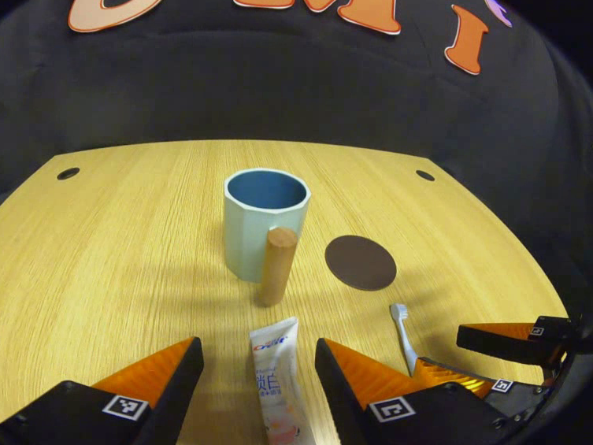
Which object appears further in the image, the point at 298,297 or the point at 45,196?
the point at 45,196

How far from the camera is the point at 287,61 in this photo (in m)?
0.45

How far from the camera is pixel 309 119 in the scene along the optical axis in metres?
0.57

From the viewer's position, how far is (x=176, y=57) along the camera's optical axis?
0.38 metres

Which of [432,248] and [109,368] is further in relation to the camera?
[432,248]

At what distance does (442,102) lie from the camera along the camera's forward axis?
0.55 meters

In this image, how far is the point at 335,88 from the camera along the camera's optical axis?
511 millimetres

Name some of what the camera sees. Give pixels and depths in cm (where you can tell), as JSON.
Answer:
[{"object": "tabletop", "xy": [83, 278], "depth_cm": 20.8}, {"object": "coaster", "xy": [360, 262], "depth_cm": 32.3}, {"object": "toothpaste", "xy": [281, 396]}, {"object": "cup", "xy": [260, 219], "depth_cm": 20.3}]

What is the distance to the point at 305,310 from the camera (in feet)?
0.81

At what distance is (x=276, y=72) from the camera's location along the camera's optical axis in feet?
1.52

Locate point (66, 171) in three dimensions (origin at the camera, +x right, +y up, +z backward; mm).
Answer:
(-514, 149, -387)

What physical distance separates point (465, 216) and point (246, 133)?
0.58 metres

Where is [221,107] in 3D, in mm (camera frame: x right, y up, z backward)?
(-158, 301, -503)

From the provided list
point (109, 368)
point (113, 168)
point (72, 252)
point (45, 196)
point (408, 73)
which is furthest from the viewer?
point (408, 73)

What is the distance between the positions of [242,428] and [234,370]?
0.06 m

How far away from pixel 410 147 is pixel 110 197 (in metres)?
0.76

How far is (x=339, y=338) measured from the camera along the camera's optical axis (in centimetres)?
22.7

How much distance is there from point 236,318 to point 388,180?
1.584 ft
